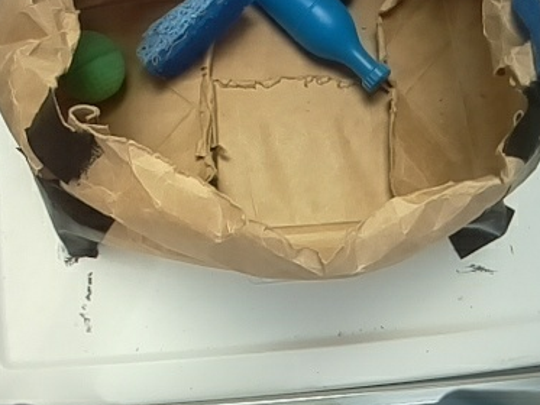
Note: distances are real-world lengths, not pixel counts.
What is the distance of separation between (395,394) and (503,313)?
0.267ft

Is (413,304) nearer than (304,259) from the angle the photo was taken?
No

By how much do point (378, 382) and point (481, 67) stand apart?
20.2 cm

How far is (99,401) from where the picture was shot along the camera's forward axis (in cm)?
26.4

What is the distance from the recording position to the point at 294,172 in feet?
0.967

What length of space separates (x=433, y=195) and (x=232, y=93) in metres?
0.167

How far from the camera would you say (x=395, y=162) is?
0.943 feet

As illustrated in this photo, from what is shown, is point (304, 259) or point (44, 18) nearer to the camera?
point (304, 259)

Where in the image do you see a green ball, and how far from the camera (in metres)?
(97, 67), 0.281 metres

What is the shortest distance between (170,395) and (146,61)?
196 millimetres

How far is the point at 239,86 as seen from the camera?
0.306 metres

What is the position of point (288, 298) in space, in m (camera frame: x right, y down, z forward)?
(0.012, 0.057, 0.283)

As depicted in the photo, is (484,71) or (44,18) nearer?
(44,18)

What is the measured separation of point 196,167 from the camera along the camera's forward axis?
0.284 meters

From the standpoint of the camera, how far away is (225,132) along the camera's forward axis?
29.8 cm

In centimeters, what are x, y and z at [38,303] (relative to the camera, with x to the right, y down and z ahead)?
(-14.1, 6.0, 27.5)

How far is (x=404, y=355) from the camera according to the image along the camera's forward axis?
0.279m

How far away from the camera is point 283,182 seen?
0.293m
